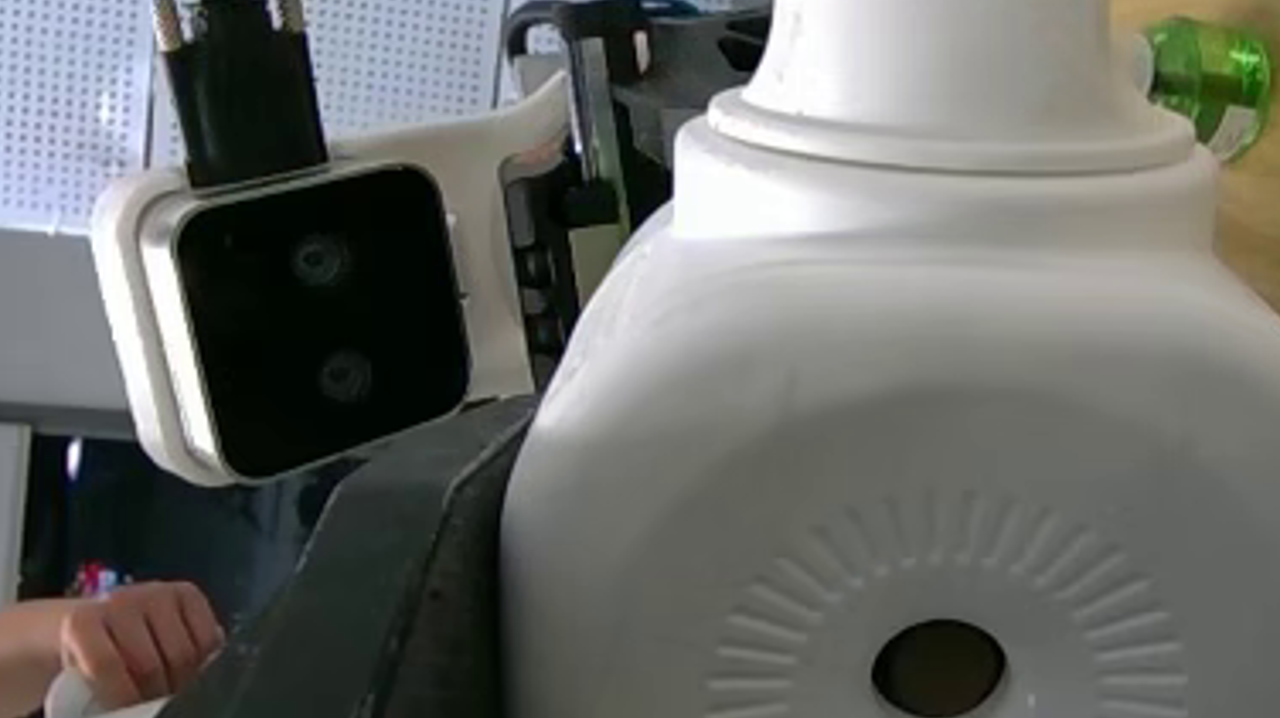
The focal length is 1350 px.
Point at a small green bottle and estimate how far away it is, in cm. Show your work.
Location: (1210, 73)
Opposite edges: (1156, 78), (1269, 103)
Apparent size = sqrt((1269 - 1156)^2 + (103 - 78)^2) = 116 px
Real size ≈ 3.5 cm
Distance = focal length * real size / apparent size = 1350 * 3.5 / 116 = 40.7 cm
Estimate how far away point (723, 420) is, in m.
0.076
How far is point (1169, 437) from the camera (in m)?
0.076
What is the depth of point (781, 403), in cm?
7.5
